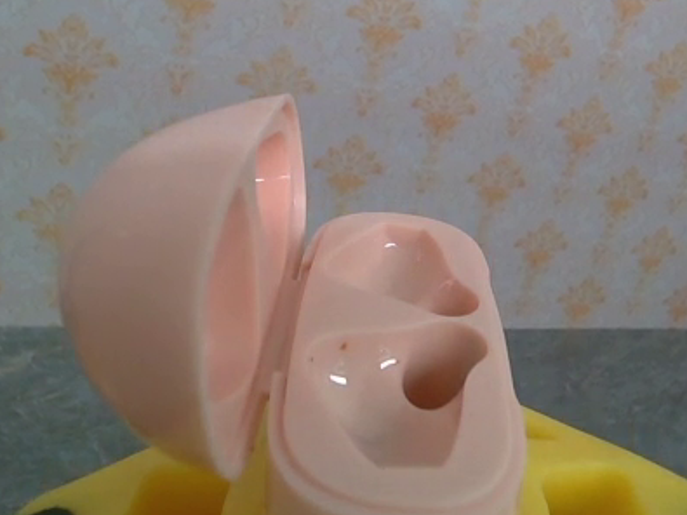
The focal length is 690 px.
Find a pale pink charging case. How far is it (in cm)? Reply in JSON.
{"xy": [200, 312], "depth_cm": 5.5}
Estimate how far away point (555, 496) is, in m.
0.068
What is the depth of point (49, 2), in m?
0.448
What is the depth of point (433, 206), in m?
0.609
